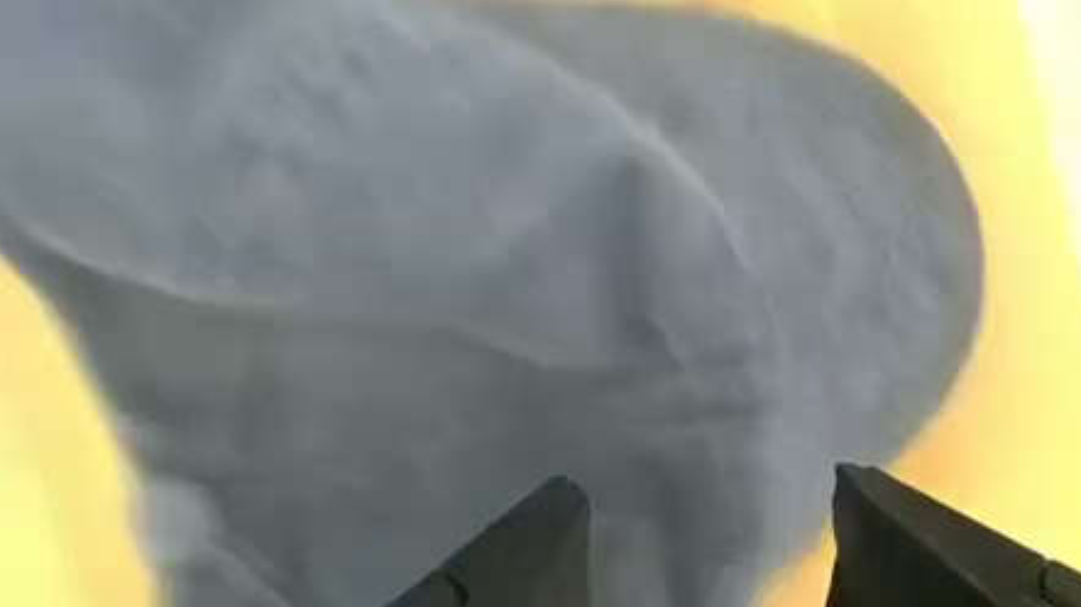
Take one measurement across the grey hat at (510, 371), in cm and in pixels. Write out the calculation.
Physical size ≈ 22.0 cm
Edges: (30, 278), (899, 448)
Size in the image = √((899 - 30)² + (448 - 278)²) = 885 px
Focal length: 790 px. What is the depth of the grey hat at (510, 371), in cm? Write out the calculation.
Distance = focal length · physical size / size in the image = 790 · 22.0 / 885 = 19.6 cm
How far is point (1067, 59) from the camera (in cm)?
24.2
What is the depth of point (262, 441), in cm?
18.7
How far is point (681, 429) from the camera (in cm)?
19.9
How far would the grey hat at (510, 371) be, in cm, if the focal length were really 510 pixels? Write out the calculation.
Distance = focal length · physical size / size in the image = 510 · 22.0 / 885 = 12.7 cm
